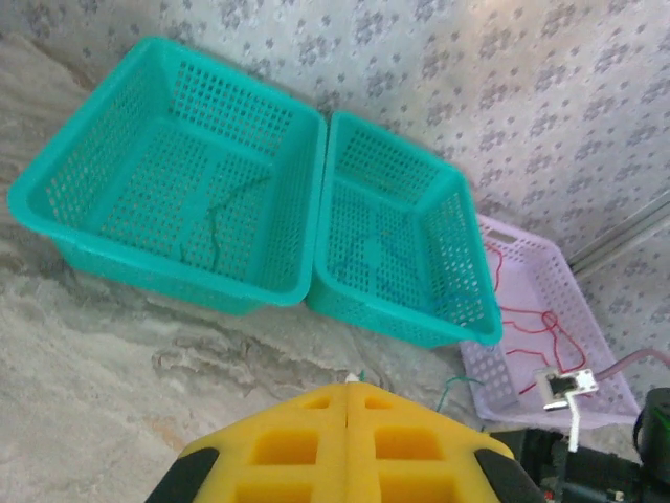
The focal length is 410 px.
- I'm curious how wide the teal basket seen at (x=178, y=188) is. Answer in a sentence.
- Measured across, the teal basket seen at (x=178, y=188) comes to 263 millimeters.
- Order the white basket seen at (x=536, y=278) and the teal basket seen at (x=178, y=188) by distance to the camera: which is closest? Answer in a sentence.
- Comparing the white basket seen at (x=536, y=278) with the teal basket seen at (x=178, y=188), the nearer to the camera is the teal basket.
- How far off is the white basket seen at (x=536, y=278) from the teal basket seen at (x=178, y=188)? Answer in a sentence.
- Between the teal basket seen at (x=178, y=188) and the white basket seen at (x=536, y=278), the distance is 666 millimeters.
